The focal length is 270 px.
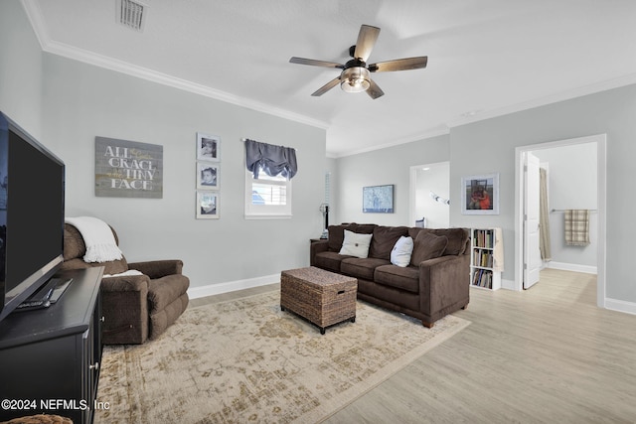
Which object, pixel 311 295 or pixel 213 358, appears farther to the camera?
pixel 311 295

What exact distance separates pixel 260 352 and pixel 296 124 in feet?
11.7

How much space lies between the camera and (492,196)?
4.25 meters

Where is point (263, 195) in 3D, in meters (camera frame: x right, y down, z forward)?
(-0.84, -0.26, 4.24)

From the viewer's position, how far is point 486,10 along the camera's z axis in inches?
83.6

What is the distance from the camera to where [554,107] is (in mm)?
3646

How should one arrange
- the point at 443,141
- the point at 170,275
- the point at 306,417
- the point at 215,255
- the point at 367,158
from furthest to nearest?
1. the point at 367,158
2. the point at 443,141
3. the point at 215,255
4. the point at 170,275
5. the point at 306,417

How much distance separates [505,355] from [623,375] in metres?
0.70

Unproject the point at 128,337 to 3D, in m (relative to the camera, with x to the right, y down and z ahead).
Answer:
(-1.52, 1.00, 2.19)

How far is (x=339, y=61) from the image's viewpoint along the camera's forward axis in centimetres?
287

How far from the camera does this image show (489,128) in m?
4.28

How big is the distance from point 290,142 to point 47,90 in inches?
113

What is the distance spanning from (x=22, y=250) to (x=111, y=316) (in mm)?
1230

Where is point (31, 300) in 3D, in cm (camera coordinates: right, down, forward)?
(-130, 40, 123)

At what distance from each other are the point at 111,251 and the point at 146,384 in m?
1.30

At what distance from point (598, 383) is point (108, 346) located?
361cm

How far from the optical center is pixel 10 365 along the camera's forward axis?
0.93 metres

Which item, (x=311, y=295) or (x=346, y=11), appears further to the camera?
(x=311, y=295)

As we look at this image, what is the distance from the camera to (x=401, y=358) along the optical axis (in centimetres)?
210

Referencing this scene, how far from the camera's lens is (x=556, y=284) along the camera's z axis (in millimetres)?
4332

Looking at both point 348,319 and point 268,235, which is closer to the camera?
point 348,319

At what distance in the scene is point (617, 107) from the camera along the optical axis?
319cm

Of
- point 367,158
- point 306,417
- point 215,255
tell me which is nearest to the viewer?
point 306,417
